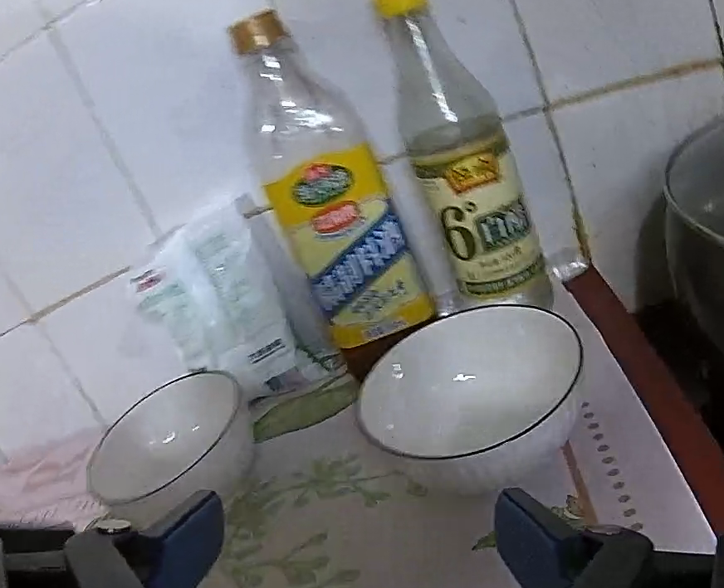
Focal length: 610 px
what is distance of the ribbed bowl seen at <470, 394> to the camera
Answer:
~350 mm
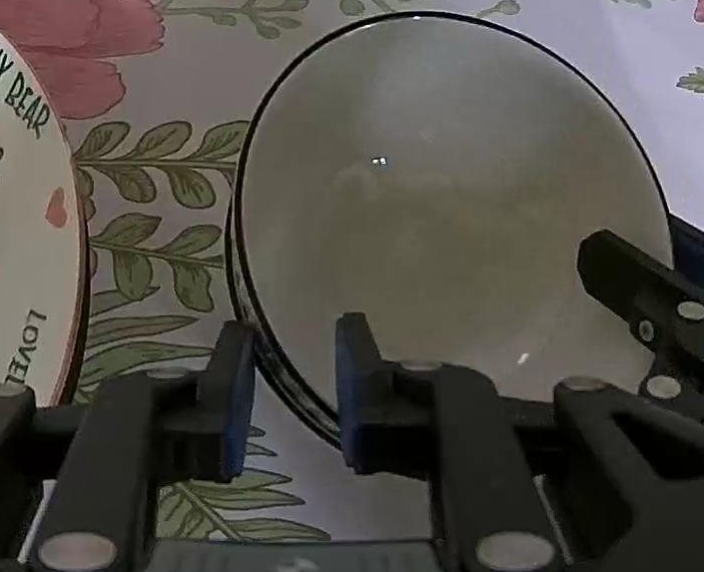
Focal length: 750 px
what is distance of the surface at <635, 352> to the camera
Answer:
~183 mm
